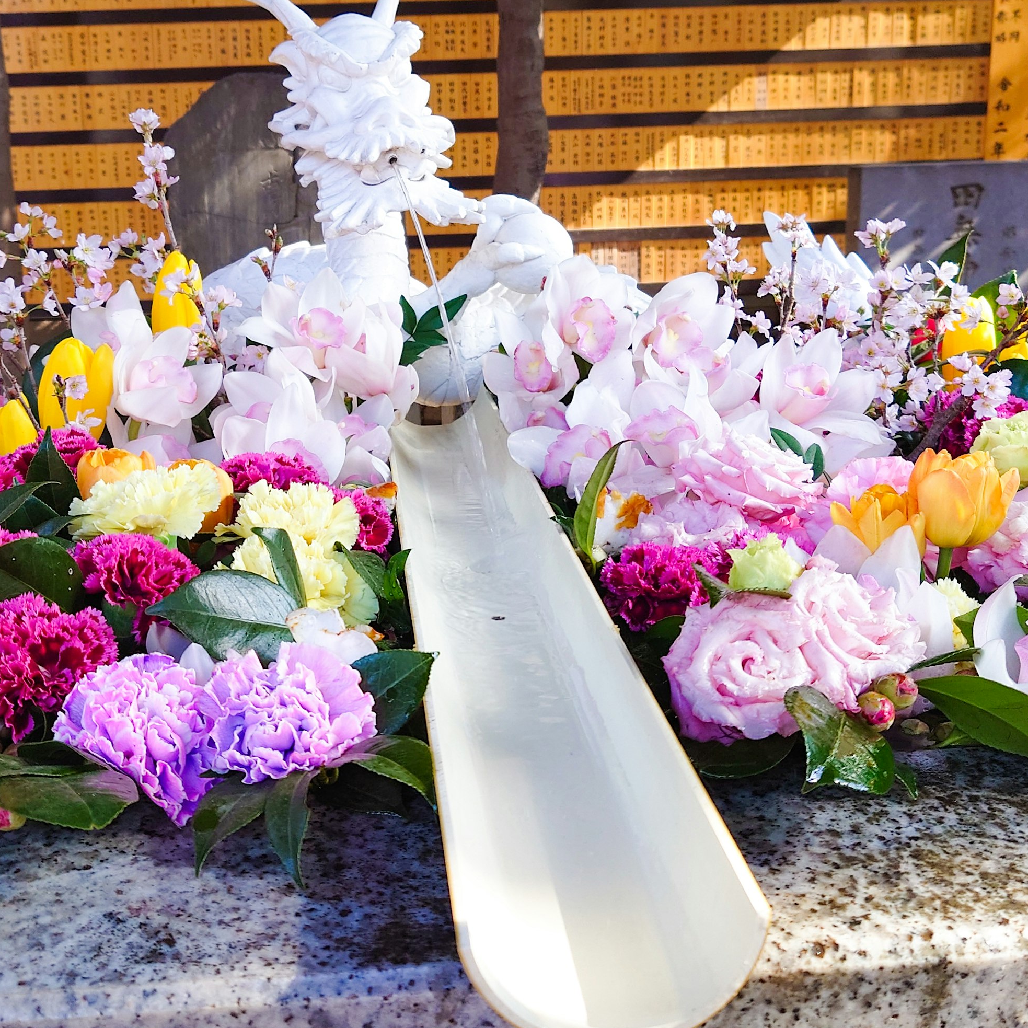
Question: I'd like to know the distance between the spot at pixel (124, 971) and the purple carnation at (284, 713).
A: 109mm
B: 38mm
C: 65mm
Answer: A

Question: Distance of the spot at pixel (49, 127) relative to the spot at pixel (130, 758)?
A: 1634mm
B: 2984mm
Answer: B

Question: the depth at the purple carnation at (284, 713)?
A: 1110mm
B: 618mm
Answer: B

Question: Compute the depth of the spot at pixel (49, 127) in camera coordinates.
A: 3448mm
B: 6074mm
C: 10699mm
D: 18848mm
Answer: A

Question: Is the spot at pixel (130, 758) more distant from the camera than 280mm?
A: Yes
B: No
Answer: A

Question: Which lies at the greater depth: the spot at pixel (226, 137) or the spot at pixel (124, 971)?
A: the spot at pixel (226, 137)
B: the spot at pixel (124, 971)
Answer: A

